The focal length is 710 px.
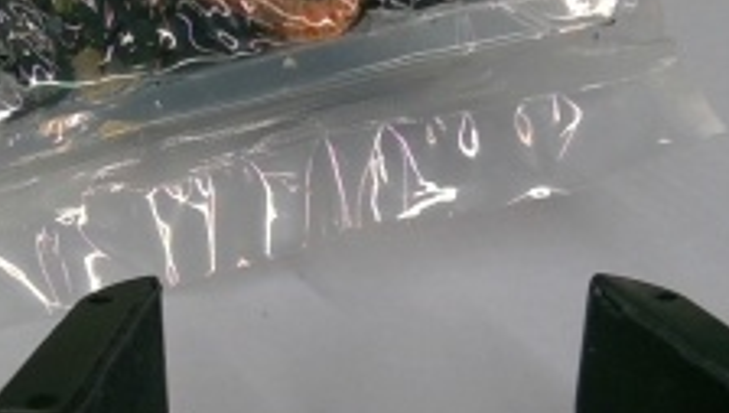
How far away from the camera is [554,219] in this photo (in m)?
0.18

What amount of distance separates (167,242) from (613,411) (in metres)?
0.11

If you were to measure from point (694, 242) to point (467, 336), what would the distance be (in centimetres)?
6.8

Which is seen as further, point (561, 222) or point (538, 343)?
point (561, 222)

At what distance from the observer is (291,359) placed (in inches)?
5.64

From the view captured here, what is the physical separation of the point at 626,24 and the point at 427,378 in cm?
15.9

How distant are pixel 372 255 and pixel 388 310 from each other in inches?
0.63

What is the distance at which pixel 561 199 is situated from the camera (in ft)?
0.61

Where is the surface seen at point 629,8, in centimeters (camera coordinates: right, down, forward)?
(9.0, -6.7, 25.7)

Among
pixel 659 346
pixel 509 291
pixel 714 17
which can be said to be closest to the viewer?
pixel 659 346

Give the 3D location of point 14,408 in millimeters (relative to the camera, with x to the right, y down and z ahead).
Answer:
(-32, 19, 62)

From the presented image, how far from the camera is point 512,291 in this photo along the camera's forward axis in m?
0.16

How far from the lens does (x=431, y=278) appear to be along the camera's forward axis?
0.535 ft

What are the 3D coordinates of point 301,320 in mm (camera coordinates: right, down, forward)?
(-14, 25, 150)

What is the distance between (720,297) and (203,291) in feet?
0.39

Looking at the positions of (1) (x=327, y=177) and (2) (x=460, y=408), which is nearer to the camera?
(2) (x=460, y=408)

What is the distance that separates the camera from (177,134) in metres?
0.18

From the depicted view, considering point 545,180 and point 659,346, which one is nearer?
point 659,346

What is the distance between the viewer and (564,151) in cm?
20.0

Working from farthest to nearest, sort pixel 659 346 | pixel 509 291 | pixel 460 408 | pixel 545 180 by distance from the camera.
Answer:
pixel 545 180 > pixel 509 291 > pixel 460 408 > pixel 659 346

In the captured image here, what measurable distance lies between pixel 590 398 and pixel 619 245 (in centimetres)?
8.9

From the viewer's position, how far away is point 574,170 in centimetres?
19.5

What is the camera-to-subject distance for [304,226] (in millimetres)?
170
